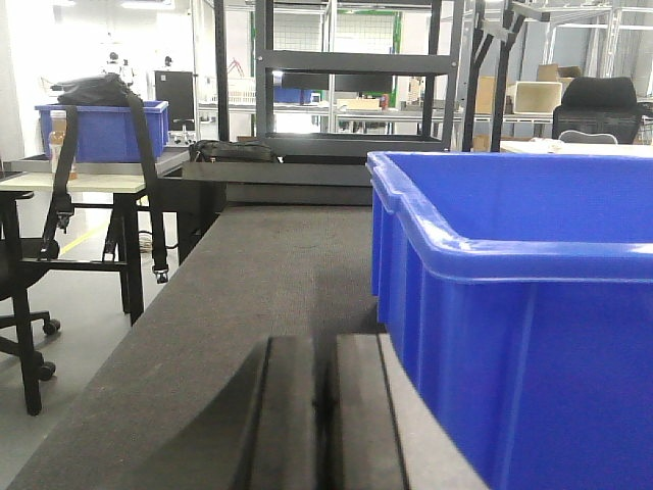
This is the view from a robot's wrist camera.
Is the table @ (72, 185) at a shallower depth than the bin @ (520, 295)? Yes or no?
No
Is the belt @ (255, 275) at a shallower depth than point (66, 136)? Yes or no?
Yes
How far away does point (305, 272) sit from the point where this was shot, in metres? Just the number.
0.671
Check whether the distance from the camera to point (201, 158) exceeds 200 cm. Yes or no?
No
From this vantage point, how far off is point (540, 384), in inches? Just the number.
9.7
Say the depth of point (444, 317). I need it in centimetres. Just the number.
24.5
